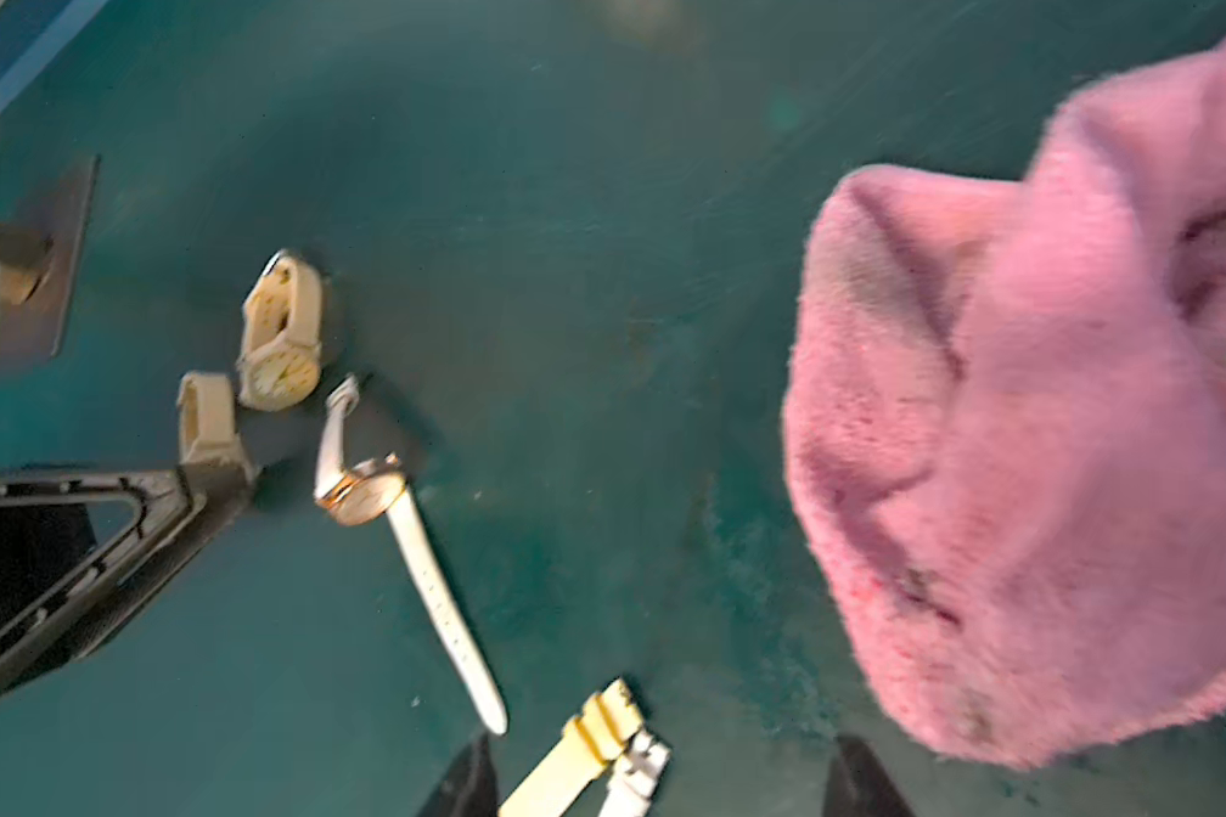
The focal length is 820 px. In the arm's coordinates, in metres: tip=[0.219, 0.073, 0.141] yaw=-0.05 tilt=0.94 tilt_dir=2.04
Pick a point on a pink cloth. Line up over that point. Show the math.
Pink cloth: pixel (1109, 354)
Where the gripper would land: (648, 806)
Gap right in the picture ≈ 0.050 m
Gap up in the picture ≈ 0.058 m
Picture right, in the arm's axes = (cos(yaw), sin(yaw)) = (cos(-0.05), sin(-0.05)) = (0.999, -0.050)
Picture up, in the arm's axes = (-sin(yaw), cos(yaw)) = (0.050, 0.999)
Move = gap right * picture right + gap up * picture up = 0.050 * (0.999, -0.050) + 0.058 * (0.050, 0.999) = (0.053, 0.055) m
Target = tip + move = (0.219, 0.073) + (0.053, 0.055) = (0.272, 0.128) m
Length of the move = sqrt(0.053^2 + 0.055^2) = 0.076 m
Lined up before moving (within 0.02 m)? 0.076 >= 0.02, so no
